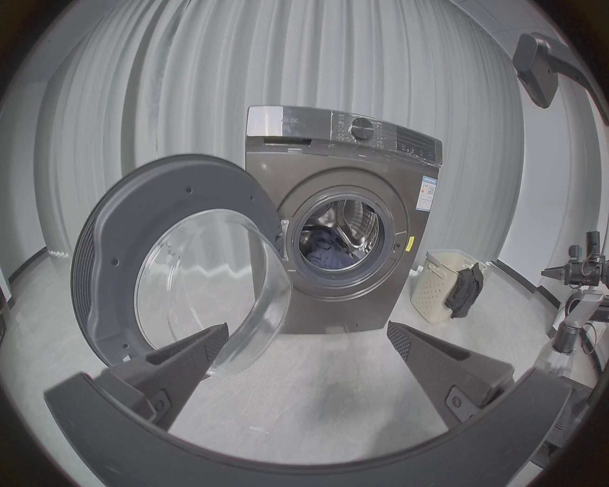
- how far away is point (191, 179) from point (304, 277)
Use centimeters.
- 45 cm
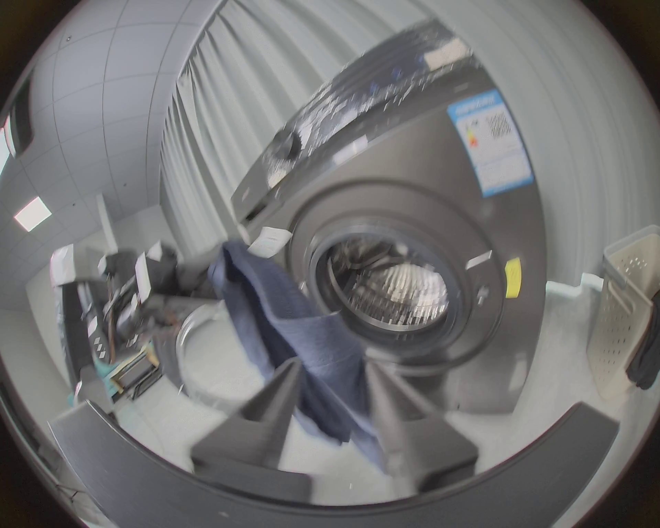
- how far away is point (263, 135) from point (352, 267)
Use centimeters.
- 88 cm
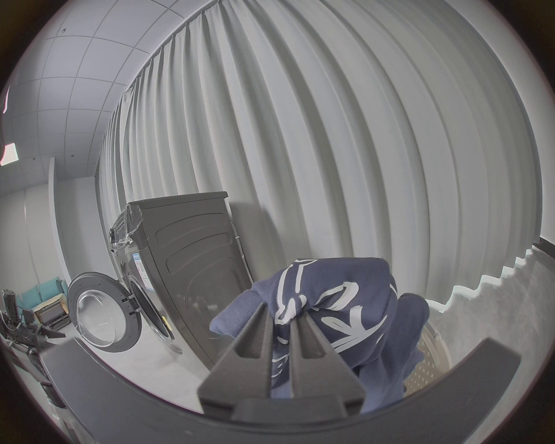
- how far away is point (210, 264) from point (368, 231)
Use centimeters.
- 63 cm
